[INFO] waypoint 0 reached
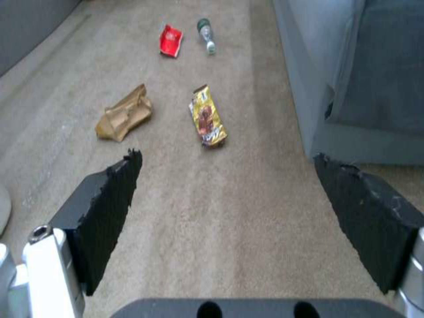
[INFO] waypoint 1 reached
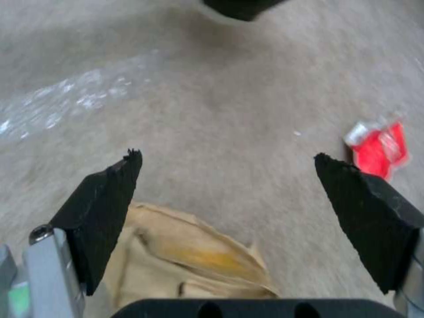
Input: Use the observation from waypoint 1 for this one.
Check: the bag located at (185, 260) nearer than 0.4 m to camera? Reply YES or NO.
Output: YES
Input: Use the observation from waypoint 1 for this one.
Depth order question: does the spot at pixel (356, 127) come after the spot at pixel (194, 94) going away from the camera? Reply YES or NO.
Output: YES
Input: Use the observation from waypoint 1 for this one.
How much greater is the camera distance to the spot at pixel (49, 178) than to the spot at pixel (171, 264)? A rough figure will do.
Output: Around 0.04 m deeper.
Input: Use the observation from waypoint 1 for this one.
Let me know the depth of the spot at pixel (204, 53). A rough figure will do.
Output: 0.38 m from the camera.
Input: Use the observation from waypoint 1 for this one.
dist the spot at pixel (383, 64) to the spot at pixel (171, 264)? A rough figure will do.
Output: Roughly 0.69 m.
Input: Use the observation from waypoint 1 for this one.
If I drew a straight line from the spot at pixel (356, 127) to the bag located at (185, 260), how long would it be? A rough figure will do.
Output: 0.41 m or so.
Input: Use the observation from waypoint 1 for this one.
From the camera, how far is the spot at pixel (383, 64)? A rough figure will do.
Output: Somewhere near 0.58 m.
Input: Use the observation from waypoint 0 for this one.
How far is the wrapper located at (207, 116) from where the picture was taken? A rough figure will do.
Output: It's 0.65 m away.
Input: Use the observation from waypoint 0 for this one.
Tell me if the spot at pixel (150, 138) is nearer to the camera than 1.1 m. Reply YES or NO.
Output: YES
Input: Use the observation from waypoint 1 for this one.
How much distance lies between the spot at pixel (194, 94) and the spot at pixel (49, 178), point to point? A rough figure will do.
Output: Roughly 0.20 m in a straight line.
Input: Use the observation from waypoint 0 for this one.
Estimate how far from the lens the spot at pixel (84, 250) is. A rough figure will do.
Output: Looks like 0.07 m.
